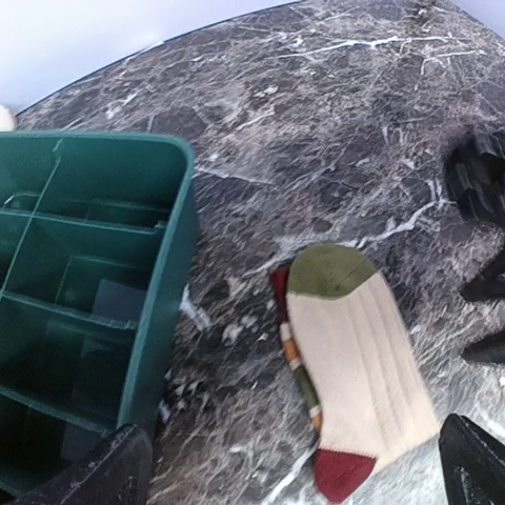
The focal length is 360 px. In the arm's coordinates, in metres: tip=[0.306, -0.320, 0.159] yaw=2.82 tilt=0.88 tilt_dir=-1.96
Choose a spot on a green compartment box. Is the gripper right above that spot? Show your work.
Green compartment box: pixel (80, 223)
Where the gripper would land: (279, 430)
Offset right in the picture ≈ -0.131 m
Offset up in the picture ≈ 0.119 m
Picture right, in the arm's axes = (cos(yaw), sin(yaw)) = (cos(2.82), sin(2.82)) = (-0.949, 0.316)
Picture up, in the arm's axes = (-sin(yaw), cos(yaw)) = (-0.316, -0.949)
Move = offset right * picture right + offset up * picture up = -0.131 * (-0.949, 0.316) + 0.119 * (-0.316, -0.949) = (0.087, -0.154) m
Target = tip + move = (0.306, -0.320) + (0.087, -0.154) = (0.393, -0.474) m
Length of the move = sqrt(0.087^2 + (-0.154)^2) = 0.177 m
Lined up (within 0.02 m)? 0.177 >= 0.02, so no
